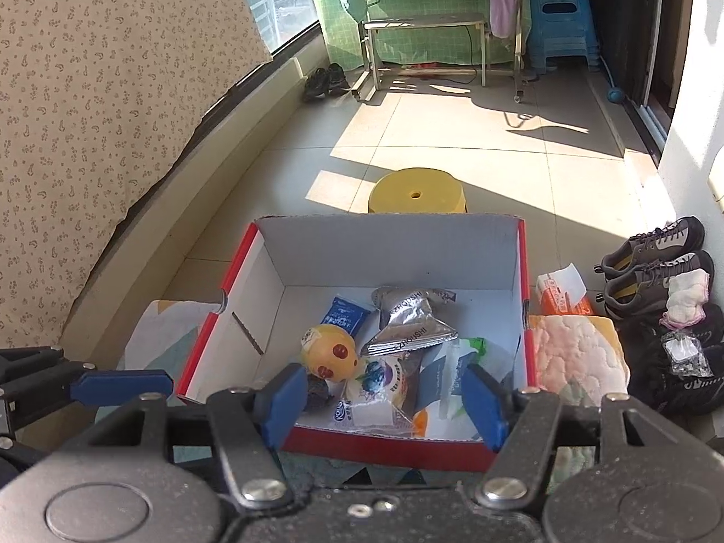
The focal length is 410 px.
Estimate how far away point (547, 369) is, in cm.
37.6
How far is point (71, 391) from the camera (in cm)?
14.5
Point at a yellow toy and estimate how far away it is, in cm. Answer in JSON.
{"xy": [332, 353], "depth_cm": 32.9}
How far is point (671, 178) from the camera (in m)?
0.85
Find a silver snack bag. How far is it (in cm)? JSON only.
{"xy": [409, 322], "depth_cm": 38.3}
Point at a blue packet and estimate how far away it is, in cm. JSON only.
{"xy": [347, 312], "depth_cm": 43.7}
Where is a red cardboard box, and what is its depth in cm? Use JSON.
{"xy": [524, 286], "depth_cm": 31.7}
